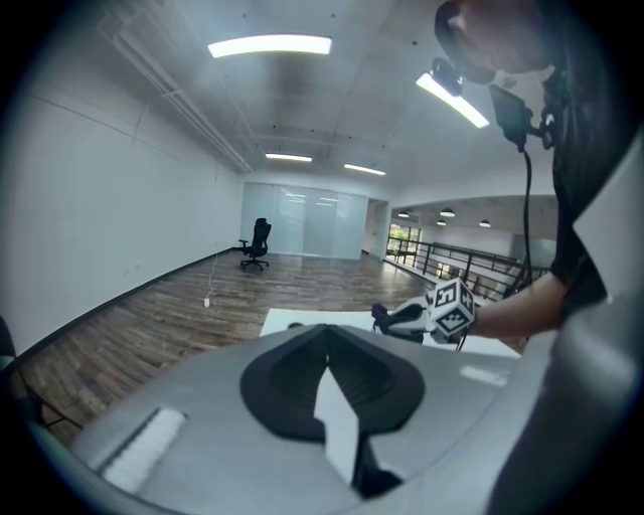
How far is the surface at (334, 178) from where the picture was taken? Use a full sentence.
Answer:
Measured from the camera, the surface at (334, 178) is 15.1 feet away.
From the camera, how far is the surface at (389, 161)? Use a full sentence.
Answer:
The surface at (389, 161) is at a depth of 13.6 feet.
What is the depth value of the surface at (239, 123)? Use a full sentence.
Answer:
The depth of the surface at (239, 123) is 8.7 feet.
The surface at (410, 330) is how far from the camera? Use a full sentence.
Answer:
The z-distance from the camera to the surface at (410, 330) is 1.0 feet.
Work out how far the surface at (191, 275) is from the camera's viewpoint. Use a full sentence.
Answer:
From the lens, the surface at (191, 275) is about 7.3 feet away.
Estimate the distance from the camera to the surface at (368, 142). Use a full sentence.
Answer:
The depth of the surface at (368, 142) is 11.4 feet.
